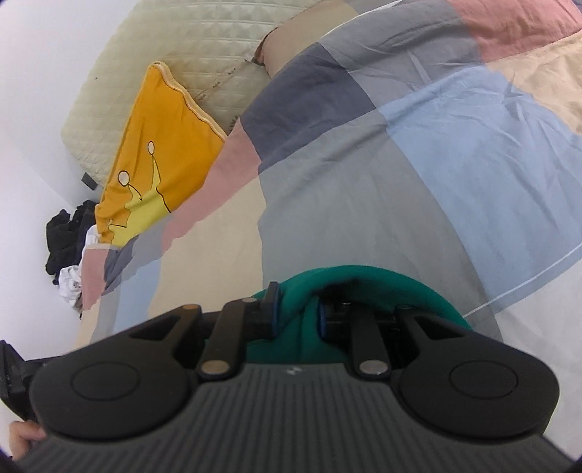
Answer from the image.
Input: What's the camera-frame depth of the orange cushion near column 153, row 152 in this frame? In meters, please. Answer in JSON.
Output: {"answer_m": 0.584}
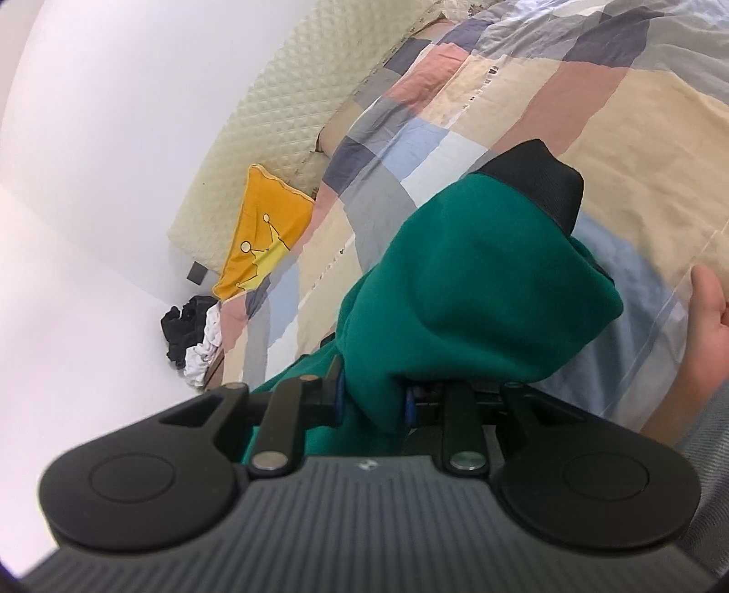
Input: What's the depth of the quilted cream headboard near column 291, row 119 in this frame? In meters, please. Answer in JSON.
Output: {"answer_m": 1.175}
